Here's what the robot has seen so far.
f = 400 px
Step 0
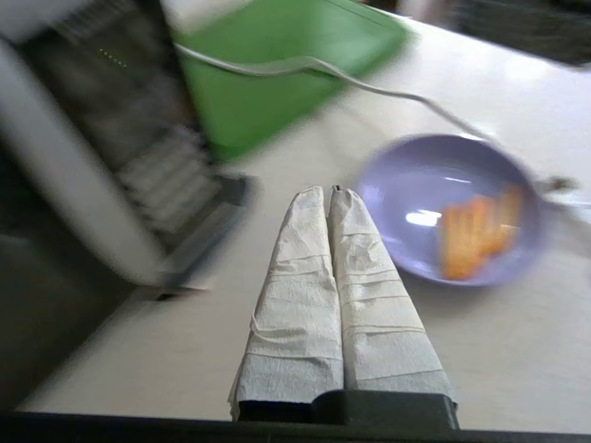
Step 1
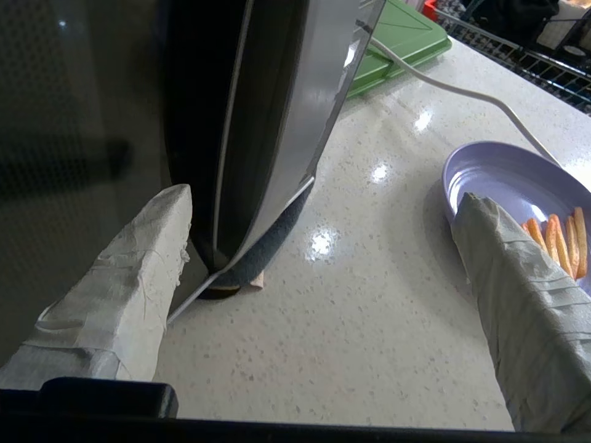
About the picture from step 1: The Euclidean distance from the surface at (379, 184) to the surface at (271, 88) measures 29 centimeters.
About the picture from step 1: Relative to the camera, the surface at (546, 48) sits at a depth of 95 centimeters.
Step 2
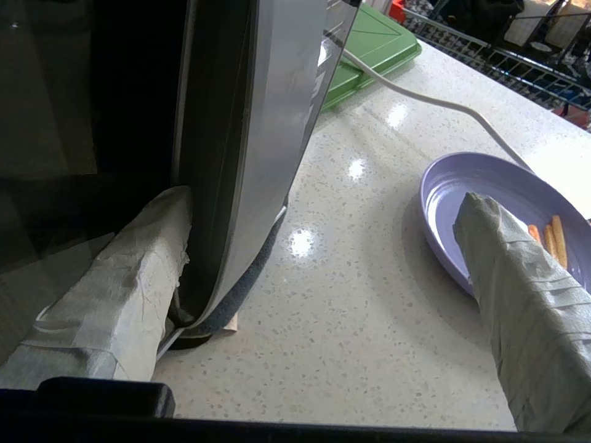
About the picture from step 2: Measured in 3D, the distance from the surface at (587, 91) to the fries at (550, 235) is 73 centimeters.
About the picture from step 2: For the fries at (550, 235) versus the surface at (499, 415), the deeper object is the fries at (550, 235).
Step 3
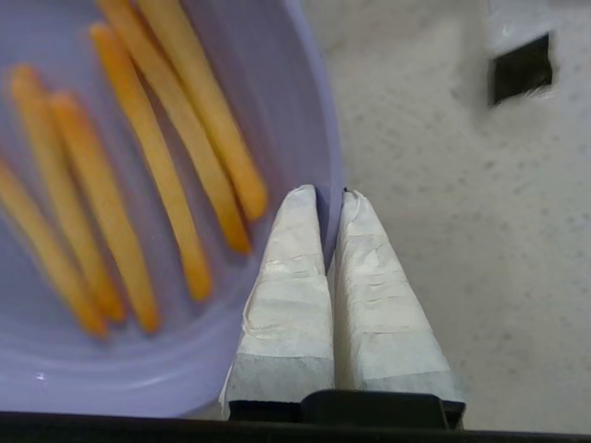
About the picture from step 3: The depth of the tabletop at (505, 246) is 15 centimeters.
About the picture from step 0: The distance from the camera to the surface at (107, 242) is 27 centimeters.
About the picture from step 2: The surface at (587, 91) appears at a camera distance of 93 centimeters.
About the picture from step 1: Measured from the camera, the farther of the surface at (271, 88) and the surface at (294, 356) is the surface at (294, 356).
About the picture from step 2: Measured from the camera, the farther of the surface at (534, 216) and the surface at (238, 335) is the surface at (534, 216).
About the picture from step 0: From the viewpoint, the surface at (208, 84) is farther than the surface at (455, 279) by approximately 20 centimeters.
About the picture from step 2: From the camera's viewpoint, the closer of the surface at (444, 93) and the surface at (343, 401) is the surface at (343, 401).
